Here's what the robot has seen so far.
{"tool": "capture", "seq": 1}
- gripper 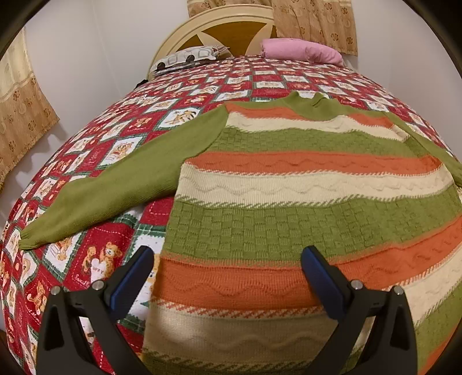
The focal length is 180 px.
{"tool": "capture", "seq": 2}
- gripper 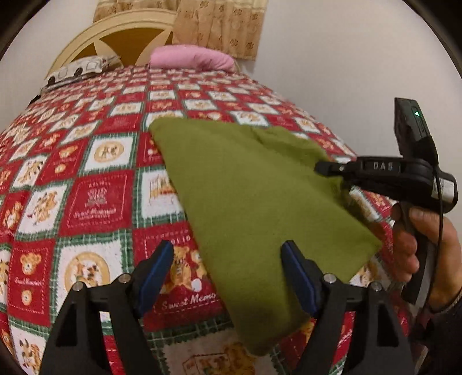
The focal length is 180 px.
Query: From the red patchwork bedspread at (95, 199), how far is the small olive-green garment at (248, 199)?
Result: 16.9 cm
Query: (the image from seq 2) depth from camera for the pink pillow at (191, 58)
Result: 79.9 cm
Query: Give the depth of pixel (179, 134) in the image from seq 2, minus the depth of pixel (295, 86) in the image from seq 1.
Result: -14.2 cm
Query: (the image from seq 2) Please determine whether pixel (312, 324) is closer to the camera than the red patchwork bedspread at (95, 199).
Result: Yes
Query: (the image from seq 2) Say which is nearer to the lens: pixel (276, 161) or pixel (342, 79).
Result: Pixel (276, 161)
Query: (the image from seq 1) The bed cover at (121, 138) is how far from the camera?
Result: 31.6 cm
